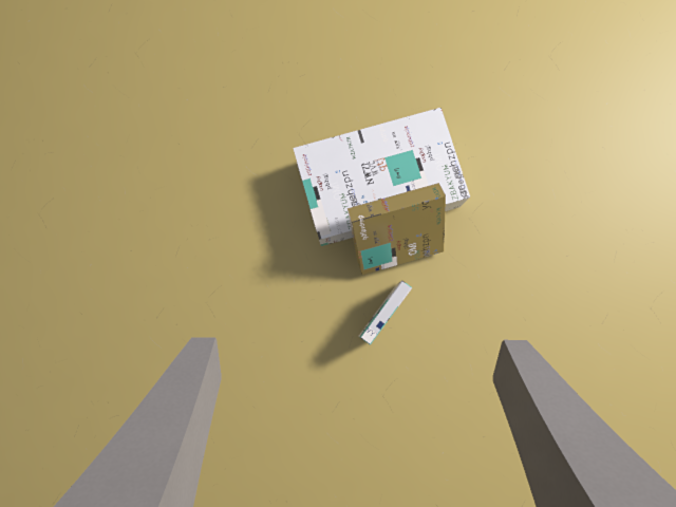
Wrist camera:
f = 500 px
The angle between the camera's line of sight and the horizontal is 82 degrees.
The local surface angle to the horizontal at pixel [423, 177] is 0 degrees.
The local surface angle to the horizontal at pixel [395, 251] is 59 degrees.
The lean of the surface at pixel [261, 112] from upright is 90 degrees.
